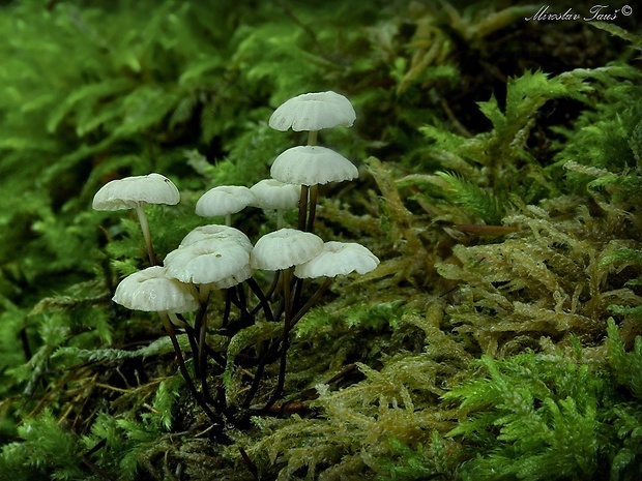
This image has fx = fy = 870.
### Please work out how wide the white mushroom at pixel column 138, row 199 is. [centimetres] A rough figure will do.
1 centimeter.

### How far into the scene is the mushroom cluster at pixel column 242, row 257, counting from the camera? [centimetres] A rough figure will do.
11 centimeters.

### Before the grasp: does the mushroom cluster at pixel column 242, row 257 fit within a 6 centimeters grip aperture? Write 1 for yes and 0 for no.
1

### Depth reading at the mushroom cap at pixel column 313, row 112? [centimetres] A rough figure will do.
11 centimeters.

